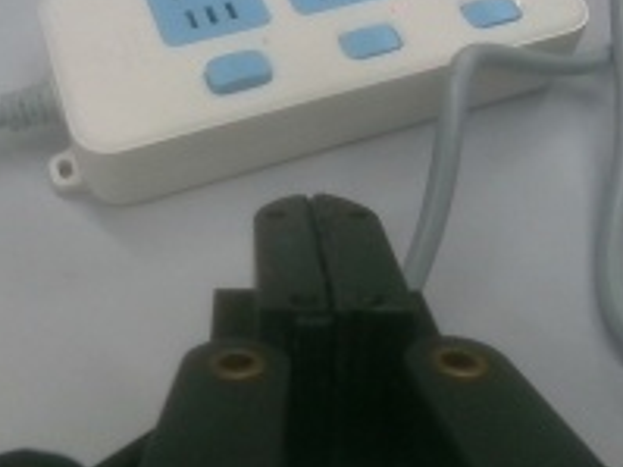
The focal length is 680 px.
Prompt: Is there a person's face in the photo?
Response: No, there is no face in the photo.

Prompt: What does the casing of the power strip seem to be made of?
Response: Hard white plastic

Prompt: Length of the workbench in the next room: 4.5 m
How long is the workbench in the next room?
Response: The workbench in the next room is 4.5 m long.

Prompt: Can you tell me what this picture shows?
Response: A dark gripper with its jaws closed points toward a white power strip with blue sockets and switches, with a grey cable lying beside it on a pale surface.

Prompt: Which object lies further away from the lens, the surface at 305,402 or the surface at 339,167?
Response: The surface at 339,167.

Prompt: Say the depth of the power strip at pixel 317,51.
Response: 202mm.

Prompt: In this picture, how far from the camera is the surface at 489,437?
Response: 63mm.

